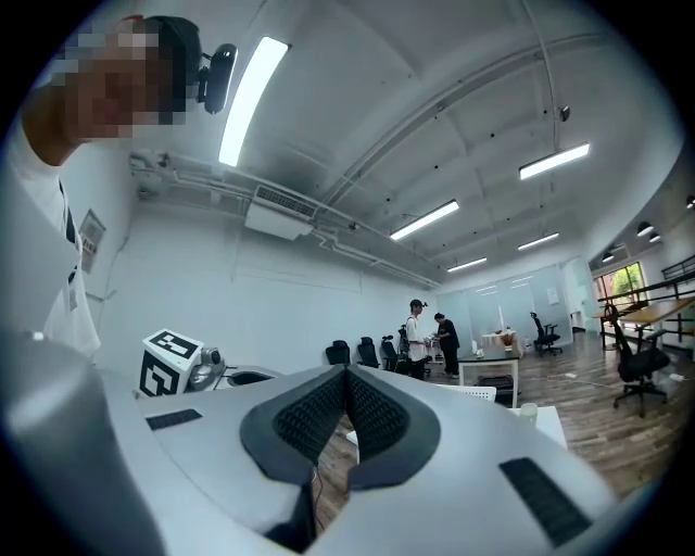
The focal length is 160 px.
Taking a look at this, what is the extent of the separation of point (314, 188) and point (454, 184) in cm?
250.2

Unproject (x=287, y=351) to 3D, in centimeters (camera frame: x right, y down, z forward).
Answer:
(-94.4, 106.9, 233.2)

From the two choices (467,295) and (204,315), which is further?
(467,295)

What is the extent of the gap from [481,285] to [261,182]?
634.9 centimetres

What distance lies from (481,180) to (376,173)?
202.7cm

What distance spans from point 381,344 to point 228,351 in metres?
2.993

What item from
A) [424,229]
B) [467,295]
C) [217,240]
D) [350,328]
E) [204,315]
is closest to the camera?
[204,315]

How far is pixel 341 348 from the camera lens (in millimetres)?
2820

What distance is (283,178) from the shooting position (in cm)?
210.7

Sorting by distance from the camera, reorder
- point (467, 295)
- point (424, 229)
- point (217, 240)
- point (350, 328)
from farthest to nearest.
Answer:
point (467, 295) > point (424, 229) > point (350, 328) > point (217, 240)

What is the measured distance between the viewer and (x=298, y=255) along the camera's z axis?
289.3cm

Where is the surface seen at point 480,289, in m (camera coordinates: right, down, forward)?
(4.346, 0.248, 4.565)

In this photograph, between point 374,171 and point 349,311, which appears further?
point 349,311

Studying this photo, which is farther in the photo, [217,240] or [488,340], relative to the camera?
[488,340]

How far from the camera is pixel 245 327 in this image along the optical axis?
81.25 inches

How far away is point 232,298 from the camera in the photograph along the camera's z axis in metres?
2.048

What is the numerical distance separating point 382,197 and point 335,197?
92.3 cm

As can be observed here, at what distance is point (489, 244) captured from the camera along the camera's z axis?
173.15 inches

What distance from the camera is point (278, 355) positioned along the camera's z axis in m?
2.233

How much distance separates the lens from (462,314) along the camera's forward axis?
4.935m

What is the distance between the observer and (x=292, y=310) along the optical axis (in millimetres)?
2574

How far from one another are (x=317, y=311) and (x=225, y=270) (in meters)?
1.622

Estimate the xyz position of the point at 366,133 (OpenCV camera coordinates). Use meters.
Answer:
(0.210, -1.754, 1.536)
